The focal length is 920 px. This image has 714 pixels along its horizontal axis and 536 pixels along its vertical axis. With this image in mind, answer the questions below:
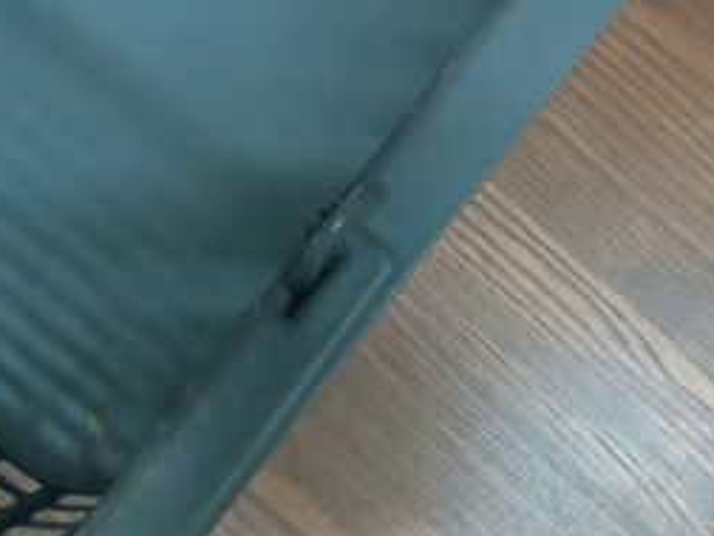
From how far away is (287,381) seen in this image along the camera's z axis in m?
0.153

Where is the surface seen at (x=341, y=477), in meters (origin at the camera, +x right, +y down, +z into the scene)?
(-0.006, 0.093, 0.410)

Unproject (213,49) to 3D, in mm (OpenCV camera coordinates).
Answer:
(-62, -96, 409)

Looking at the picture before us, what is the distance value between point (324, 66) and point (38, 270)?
5.94 inches

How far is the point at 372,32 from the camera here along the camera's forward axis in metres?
0.408

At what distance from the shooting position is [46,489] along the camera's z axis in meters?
0.369

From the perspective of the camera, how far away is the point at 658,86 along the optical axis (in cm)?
42.5

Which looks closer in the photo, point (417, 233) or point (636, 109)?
point (417, 233)

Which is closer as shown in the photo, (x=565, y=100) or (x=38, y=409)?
(x=38, y=409)

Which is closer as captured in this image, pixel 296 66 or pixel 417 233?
pixel 417 233

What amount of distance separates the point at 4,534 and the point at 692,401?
0.286 m

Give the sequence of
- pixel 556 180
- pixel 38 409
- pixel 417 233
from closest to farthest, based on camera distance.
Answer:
pixel 417 233
pixel 38 409
pixel 556 180

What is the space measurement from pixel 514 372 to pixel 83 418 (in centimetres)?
18.6

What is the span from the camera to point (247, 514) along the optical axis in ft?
1.345

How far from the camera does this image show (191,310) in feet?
1.302

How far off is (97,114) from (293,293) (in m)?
0.282

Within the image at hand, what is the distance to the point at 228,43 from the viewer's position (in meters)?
0.410

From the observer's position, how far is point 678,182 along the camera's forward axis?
41.9 cm

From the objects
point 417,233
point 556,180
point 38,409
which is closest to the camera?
point 417,233

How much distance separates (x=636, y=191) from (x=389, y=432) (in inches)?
6.23

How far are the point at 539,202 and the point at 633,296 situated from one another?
6.0 centimetres

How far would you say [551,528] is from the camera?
1.322 feet

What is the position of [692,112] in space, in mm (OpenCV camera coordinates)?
(158, -73, 423)
